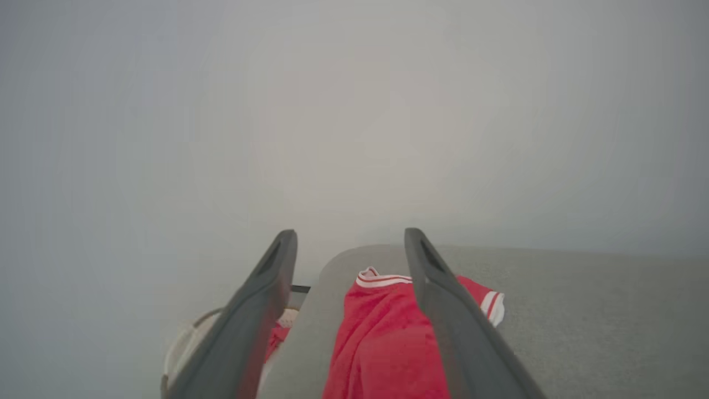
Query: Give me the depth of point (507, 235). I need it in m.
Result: approx. 0.578 m
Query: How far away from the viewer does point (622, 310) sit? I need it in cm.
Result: approx. 32.2 cm
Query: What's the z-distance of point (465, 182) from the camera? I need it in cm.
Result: approx. 54.5 cm
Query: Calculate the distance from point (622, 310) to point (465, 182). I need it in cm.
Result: approx. 31.0 cm
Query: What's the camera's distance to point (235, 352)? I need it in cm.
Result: approx. 6.1 cm
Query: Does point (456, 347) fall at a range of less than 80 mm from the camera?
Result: yes
